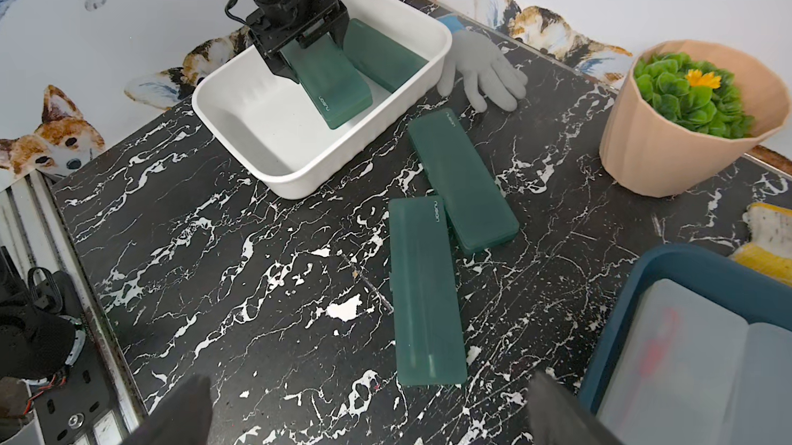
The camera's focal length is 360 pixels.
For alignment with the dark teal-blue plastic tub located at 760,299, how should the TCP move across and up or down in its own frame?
34.1 centimetres right, 13.3 centimetres down

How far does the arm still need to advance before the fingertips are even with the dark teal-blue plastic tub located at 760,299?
18.1 centimetres

